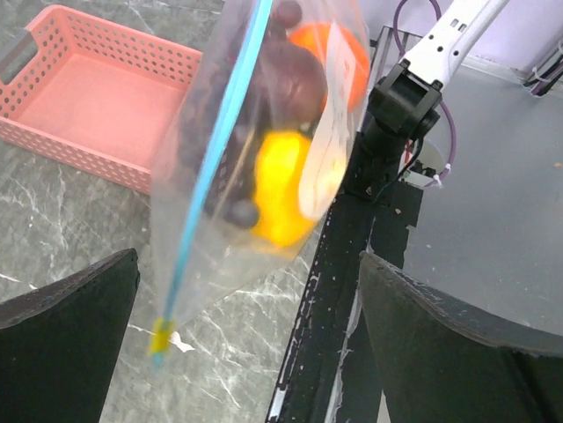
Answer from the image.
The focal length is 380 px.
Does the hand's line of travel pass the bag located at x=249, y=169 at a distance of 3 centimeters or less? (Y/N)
N

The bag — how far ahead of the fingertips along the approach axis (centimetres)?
10 centimeters in the pointing direction.

